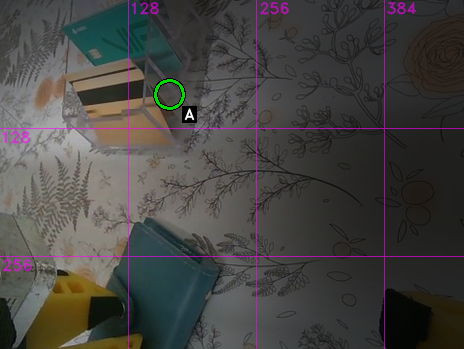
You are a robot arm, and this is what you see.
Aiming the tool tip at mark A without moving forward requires 1.5cm to the left and 0.9cm up.
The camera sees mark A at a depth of 25.2cm.
